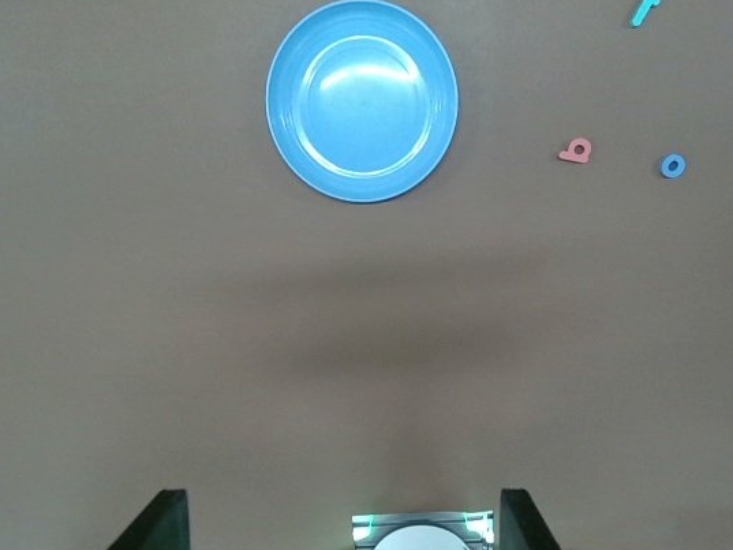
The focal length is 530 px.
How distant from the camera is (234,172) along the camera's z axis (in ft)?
1.953

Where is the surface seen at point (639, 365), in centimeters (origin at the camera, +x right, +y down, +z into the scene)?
(33.7, 11.1, 63.7)

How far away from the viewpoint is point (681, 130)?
1.861 ft

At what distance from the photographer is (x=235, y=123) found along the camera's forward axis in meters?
0.581

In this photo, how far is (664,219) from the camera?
59.2cm

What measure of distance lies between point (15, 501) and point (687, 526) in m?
0.924

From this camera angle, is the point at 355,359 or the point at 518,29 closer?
the point at 518,29

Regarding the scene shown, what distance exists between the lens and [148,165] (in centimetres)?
59.6

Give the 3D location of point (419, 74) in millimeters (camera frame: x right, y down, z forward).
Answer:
(56, -208, 557)

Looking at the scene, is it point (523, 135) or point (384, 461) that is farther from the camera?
point (384, 461)

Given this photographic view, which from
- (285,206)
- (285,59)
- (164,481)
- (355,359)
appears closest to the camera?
(285,59)

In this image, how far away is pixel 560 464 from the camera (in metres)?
0.676

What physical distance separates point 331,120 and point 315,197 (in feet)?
0.275

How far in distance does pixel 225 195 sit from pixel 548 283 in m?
0.383

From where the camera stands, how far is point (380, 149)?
1.896 feet

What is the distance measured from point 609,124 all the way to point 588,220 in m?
0.104

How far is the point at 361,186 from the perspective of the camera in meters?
0.581

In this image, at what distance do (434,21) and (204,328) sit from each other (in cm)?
43.0

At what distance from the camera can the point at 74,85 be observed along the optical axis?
577 mm

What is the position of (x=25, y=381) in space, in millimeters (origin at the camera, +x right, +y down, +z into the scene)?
(-432, 135, 670)

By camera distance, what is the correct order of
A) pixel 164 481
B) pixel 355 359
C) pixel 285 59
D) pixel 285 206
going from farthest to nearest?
1. pixel 164 481
2. pixel 355 359
3. pixel 285 206
4. pixel 285 59

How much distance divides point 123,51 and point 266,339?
34.8 centimetres
